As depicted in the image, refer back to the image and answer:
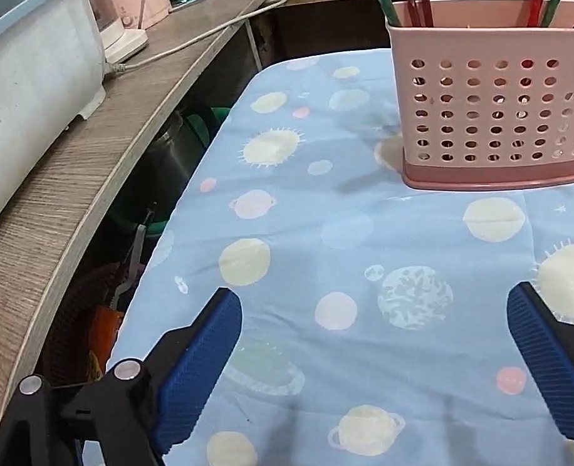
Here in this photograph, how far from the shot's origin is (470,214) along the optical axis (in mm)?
281

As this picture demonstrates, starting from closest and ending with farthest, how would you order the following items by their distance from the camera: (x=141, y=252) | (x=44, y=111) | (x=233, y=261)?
1. (x=233, y=261)
2. (x=44, y=111)
3. (x=141, y=252)

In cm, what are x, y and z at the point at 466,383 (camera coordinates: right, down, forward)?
(10.6, 9.8, 20.9)

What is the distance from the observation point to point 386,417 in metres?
0.214

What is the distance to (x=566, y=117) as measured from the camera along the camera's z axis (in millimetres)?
220

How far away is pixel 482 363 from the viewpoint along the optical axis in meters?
0.213

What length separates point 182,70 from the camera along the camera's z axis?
0.448 meters

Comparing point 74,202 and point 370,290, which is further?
point 74,202

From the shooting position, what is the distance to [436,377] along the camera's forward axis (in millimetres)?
218

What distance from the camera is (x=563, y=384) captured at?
0.209ft

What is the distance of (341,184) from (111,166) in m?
0.225

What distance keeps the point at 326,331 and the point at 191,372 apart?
18.7 centimetres

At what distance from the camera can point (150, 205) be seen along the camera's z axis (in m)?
0.629

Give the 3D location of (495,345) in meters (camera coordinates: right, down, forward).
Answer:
(0.130, 0.077, 0.216)

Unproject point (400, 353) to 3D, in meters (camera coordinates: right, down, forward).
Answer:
(0.071, 0.081, 0.236)

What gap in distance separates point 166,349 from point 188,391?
1.1 cm

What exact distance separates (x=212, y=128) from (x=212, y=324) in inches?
27.27

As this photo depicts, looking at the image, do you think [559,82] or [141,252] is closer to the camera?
[559,82]

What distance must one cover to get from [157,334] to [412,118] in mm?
265

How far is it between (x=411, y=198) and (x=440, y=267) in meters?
0.071

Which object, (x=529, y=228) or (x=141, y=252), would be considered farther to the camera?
(x=141, y=252)

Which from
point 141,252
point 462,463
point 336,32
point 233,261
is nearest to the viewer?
point 462,463

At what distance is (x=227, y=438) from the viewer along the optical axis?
233mm
